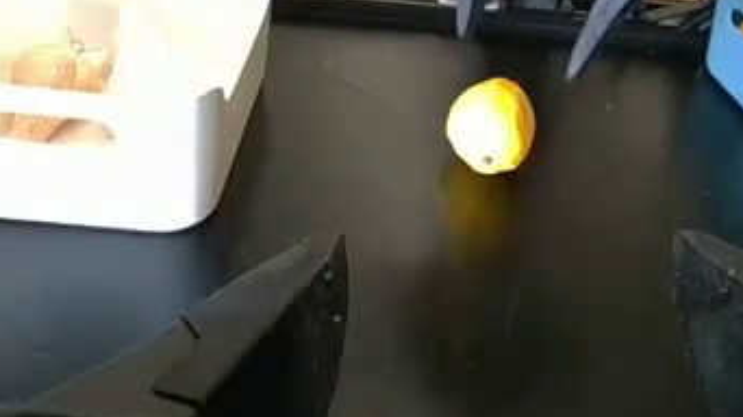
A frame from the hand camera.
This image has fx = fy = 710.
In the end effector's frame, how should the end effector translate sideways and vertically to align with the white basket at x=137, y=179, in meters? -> 0.158 meters to the left, 0.071 meters down
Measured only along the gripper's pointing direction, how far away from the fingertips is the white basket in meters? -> 0.204 meters
